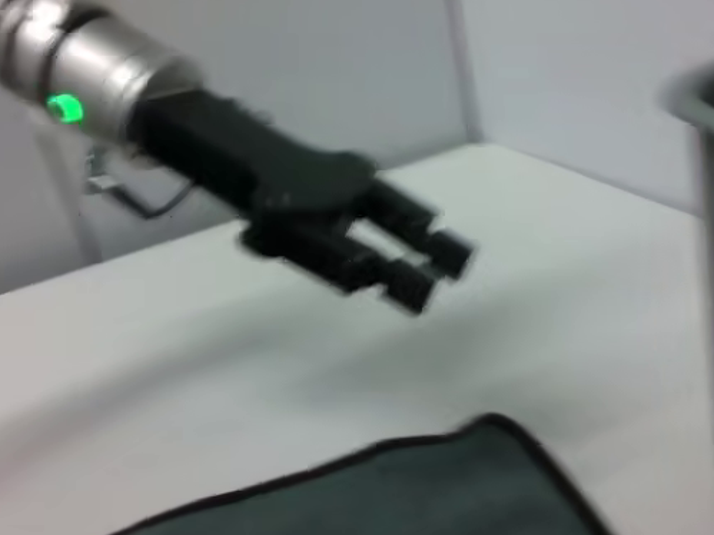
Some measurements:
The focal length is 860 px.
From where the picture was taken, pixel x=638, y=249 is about 62.1 cm away.
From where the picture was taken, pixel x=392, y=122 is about 86.6 cm away.
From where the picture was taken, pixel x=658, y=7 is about 60.9 cm away.
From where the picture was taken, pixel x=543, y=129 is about 78.3 cm away.
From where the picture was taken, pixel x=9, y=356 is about 63.7 cm away.
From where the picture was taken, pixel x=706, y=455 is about 42.5 cm away.
